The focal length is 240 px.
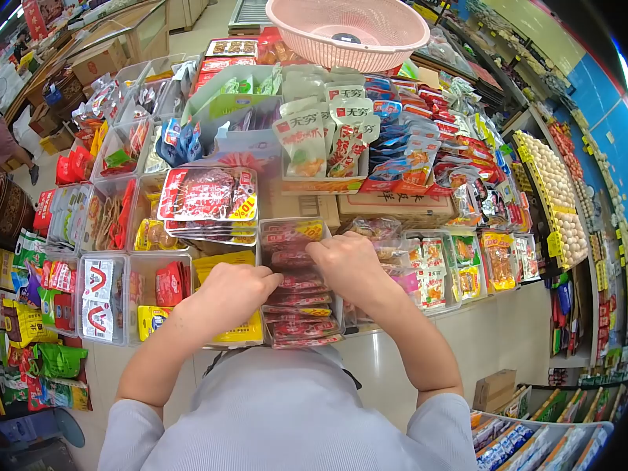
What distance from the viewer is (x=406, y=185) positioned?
437mm

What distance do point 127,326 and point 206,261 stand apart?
229 mm

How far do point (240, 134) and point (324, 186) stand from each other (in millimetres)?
167

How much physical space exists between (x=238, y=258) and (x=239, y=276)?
0.544 ft

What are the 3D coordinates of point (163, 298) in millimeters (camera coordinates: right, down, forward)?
(-333, 140, 447)

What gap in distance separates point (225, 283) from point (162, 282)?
299 millimetres

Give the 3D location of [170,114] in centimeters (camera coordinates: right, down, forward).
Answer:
(-39.0, -34.1, 51.9)

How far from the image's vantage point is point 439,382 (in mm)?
274

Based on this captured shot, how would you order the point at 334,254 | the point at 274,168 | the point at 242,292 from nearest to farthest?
the point at 242,292 → the point at 334,254 → the point at 274,168

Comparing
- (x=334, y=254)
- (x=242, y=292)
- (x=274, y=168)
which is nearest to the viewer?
(x=242, y=292)

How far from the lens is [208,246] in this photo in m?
0.477

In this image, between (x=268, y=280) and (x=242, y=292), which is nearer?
(x=242, y=292)

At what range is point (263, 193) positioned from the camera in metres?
0.417

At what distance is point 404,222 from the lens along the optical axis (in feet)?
1.677

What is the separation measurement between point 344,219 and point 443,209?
23.8 centimetres

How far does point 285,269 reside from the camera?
433 millimetres

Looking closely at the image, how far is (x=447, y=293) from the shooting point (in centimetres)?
53.7

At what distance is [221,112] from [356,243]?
0.987ft

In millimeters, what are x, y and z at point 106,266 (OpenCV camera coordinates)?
(-447, 68, 377)

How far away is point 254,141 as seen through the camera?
32.2 cm

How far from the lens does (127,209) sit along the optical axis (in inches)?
16.01

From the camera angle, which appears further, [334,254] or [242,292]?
[334,254]
